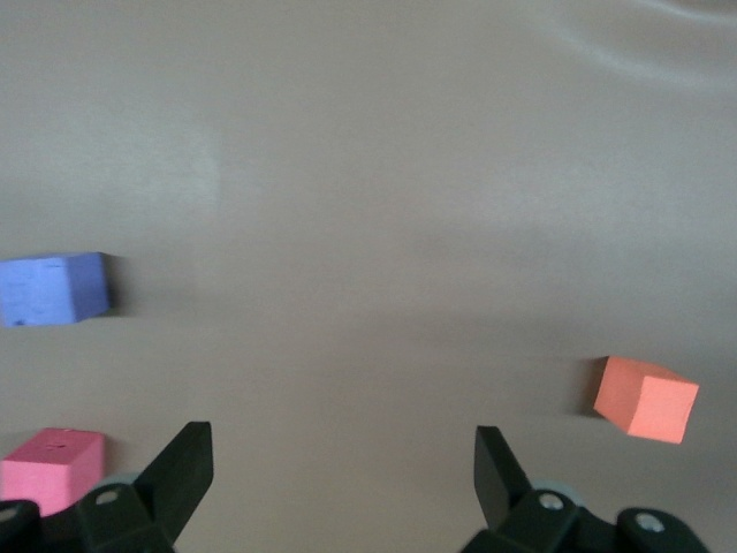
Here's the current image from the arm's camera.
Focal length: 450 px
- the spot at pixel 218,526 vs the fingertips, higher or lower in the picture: lower
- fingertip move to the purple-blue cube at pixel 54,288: 26.6 cm left, then 3.7 cm up, then 22.3 cm forward
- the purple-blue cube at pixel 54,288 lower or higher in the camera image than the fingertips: higher
